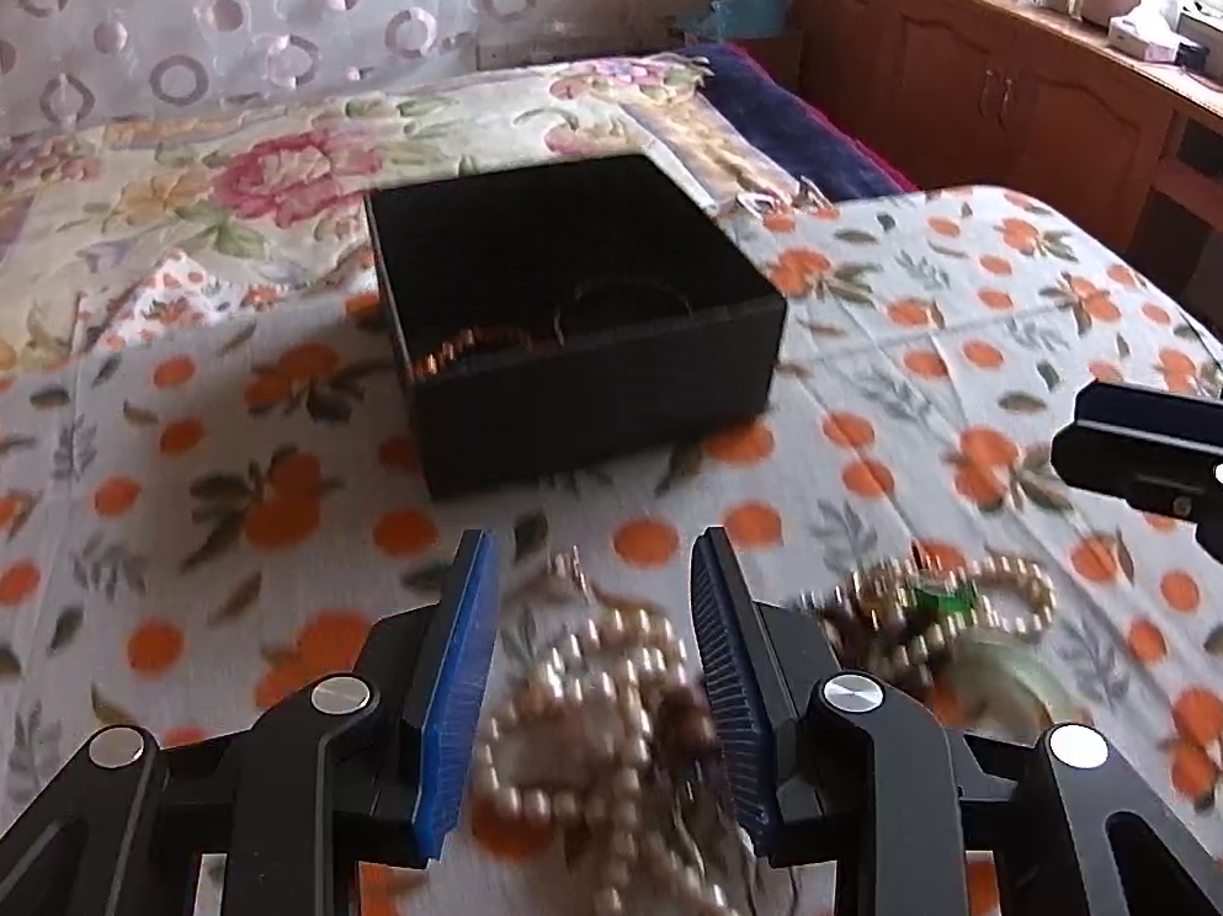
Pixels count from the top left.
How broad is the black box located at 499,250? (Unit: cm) 14.5 centimeters.
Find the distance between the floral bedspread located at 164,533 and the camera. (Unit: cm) 23.0 centimeters.
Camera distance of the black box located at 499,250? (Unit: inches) 13.0 inches.
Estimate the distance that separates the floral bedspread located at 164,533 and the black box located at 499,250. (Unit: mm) 184 millimeters.
